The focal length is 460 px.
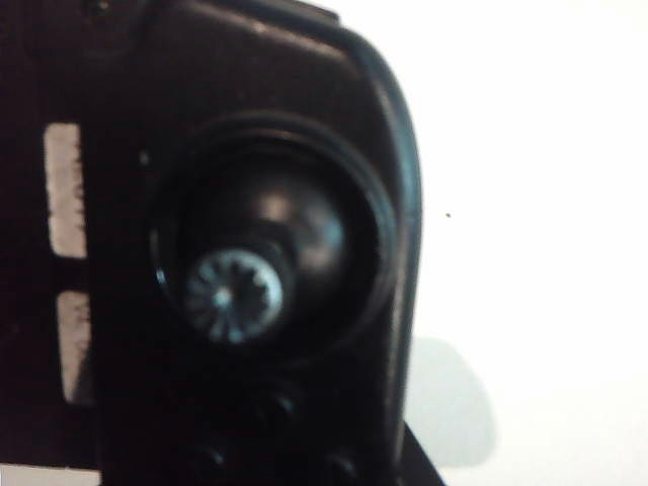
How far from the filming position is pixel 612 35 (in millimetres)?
85

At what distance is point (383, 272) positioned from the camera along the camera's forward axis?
6.2 centimetres

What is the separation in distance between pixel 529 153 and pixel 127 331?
0.260 ft

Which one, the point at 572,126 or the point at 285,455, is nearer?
the point at 285,455

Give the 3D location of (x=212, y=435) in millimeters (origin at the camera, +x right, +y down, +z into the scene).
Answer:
(-16, 27, 64)

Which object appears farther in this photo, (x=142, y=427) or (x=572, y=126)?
(x=572, y=126)

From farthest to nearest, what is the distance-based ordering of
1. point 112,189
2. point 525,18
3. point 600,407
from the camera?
point 600,407, point 525,18, point 112,189

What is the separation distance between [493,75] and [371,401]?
0.211 ft

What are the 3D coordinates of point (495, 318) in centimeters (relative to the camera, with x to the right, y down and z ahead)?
(3.7, 1.7, 10.4)

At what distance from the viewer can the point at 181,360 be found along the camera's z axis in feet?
0.20

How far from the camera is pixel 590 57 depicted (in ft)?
0.28

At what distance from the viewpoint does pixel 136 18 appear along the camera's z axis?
55 millimetres

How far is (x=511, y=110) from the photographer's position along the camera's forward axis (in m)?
0.09

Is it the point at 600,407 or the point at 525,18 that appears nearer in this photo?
the point at 525,18

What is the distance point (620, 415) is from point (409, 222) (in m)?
0.09

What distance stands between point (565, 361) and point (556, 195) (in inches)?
1.55

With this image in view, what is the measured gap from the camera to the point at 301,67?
57 mm

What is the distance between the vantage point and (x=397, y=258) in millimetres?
63

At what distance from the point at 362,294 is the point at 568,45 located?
2.50 inches

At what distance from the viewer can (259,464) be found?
2.57 inches

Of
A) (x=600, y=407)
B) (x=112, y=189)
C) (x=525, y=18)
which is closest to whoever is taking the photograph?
(x=112, y=189)

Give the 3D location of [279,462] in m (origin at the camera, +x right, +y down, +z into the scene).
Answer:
(-0.007, 0.031, 0.066)
